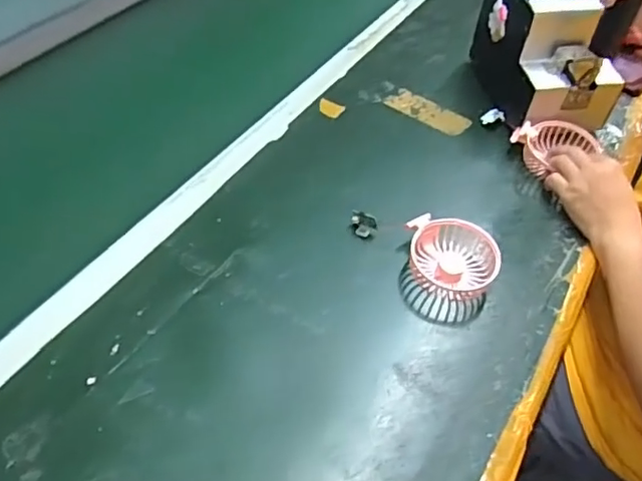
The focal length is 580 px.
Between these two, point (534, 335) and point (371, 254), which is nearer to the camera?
point (534, 335)

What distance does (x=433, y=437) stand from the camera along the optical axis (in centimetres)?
46.9

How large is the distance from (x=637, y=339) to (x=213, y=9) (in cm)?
80.1

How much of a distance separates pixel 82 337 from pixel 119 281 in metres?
0.065

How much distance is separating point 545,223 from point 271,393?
35.7 cm

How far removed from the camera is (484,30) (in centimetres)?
75.7

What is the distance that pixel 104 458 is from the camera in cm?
46.3

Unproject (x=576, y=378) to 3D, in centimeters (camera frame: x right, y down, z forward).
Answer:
(29.1, 15.7, 63.2)

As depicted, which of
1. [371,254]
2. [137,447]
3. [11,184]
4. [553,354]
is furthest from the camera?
[11,184]

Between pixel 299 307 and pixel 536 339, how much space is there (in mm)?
229

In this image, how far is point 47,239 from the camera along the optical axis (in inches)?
31.75

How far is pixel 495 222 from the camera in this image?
0.634 m

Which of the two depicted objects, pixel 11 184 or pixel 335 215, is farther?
pixel 11 184

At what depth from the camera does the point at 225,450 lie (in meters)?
0.472

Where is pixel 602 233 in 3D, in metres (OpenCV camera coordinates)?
(0.300, -0.007, 0.593)

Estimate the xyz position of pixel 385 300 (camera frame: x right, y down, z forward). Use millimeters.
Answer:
(64, 59, 565)

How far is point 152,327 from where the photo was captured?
54.2 centimetres

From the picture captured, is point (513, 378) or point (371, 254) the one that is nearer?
point (513, 378)

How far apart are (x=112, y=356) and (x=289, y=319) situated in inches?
6.21

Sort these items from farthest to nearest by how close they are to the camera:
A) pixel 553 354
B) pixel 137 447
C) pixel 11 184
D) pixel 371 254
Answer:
pixel 11 184 → pixel 371 254 → pixel 553 354 → pixel 137 447

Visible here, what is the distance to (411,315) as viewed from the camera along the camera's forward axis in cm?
55.7

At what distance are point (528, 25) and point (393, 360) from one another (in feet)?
1.392

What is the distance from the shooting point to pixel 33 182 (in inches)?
31.95
